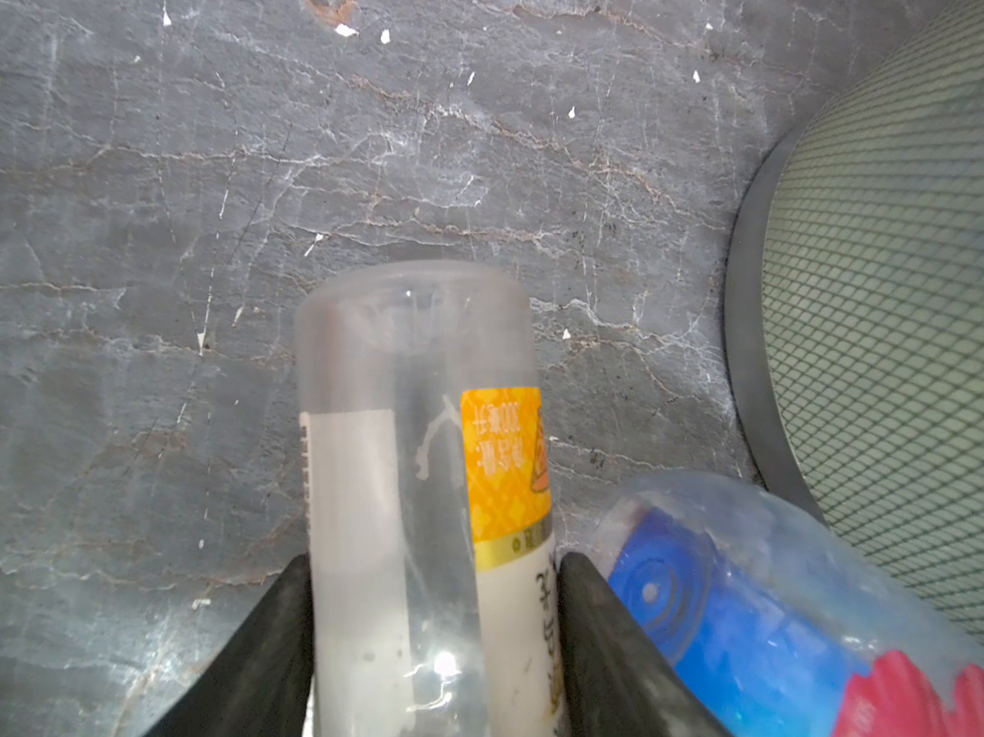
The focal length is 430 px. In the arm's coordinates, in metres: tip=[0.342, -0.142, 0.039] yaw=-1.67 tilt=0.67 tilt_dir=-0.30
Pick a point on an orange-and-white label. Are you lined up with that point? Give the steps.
Orange-and-white label: pixel (507, 472)
Spot straight below the gripper: (441, 589)
Error right in the picture ≈ 0.007 m
Error up in the picture ≈ 0.026 m
Picture right, in the arm's axes = (cos(yaw), sin(yaw)) = (cos(-1.67), sin(-1.67)) = (-0.099, -0.995)
Picture up, in the arm's axes = (-sin(yaw), cos(yaw)) = (0.995, -0.099)
Move = error right · picture right + error up · picture up = 0.007 · (-0.099, -0.995) + 0.026 · (0.995, -0.099) = (0.025, -0.010) m
Goal = tip + move = (0.342, -0.142) + (0.025, -0.010) = (0.367, -0.152) m
Distance to move = √(0.025² + (-0.010)²) = 0.027 m
Lined up (within 0.02 m)? 0.027 ≥ 0.02, so no
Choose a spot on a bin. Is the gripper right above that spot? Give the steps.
Bin: pixel (919, 281)
Spot straight below the gripper: (441, 589)
Error right in the picture ≈ 0.112 m
Error up in the picture ≈ 0.064 m
Picture right, in the arm's axes = (cos(yaw), sin(yaw)) = (cos(-1.67), sin(-1.67)) = (-0.099, -0.995)
Picture up, in the arm's axes = (-sin(yaw), cos(yaw)) = (0.995, -0.099)
Move = error right · picture right + error up · picture up = 0.112 · (-0.099, -0.995) + 0.064 · (0.995, -0.099) = (0.053, -0.118) m
Goal = tip + move = (0.342, -0.142) + (0.053, -0.118) = (0.395, -0.260) m
Distance to move = √(0.053² + (-0.118)²) = 0.129 m
Lined up (within 0.02 m)? 0.129 ≥ 0.02, so no
